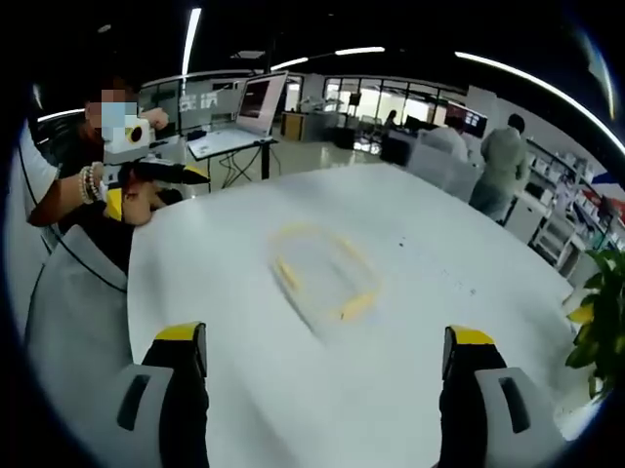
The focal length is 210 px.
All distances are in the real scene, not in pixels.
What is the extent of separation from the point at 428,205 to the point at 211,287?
2.408 ft

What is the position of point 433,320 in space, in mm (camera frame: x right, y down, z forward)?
(195, 144, 300)

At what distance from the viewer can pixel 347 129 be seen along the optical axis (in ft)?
14.569

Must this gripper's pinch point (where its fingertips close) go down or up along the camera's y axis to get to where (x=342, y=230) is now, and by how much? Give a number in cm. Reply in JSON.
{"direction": "up", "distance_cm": 7.2}

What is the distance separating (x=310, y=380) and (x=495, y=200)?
238.8cm

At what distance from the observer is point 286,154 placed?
11.827 feet

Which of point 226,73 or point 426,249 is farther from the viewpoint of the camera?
point 226,73

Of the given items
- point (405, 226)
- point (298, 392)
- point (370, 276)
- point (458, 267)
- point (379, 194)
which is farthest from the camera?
point (379, 194)

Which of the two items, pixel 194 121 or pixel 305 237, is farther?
pixel 194 121

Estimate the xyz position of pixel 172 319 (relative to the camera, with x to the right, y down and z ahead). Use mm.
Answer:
(-235, 130, 248)

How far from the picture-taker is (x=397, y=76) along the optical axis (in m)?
4.126

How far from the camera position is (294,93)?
5.063 meters

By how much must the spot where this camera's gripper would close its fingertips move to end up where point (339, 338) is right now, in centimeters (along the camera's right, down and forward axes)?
(1.6, 9.0, 14.3)

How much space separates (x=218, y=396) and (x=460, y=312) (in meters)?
0.421

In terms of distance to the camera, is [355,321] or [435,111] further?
[435,111]

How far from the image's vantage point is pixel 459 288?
0.364 metres

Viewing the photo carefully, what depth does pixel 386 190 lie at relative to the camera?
74.5 centimetres

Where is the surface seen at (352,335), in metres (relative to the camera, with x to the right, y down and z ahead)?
(0.046, 0.144, 0.276)

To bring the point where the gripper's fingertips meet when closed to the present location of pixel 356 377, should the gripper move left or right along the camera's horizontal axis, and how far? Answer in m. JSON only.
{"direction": "right", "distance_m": 0.037}

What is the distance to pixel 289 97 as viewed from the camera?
5.094m

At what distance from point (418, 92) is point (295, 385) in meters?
6.245

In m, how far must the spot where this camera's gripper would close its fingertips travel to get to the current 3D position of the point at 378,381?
0.176

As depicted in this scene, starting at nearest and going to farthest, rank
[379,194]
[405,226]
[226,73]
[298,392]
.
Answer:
[298,392] → [405,226] → [379,194] → [226,73]

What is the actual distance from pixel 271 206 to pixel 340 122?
5.163 metres

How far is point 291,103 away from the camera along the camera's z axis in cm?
519.2

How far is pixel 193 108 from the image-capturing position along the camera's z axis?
3.980m

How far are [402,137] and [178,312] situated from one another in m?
4.533
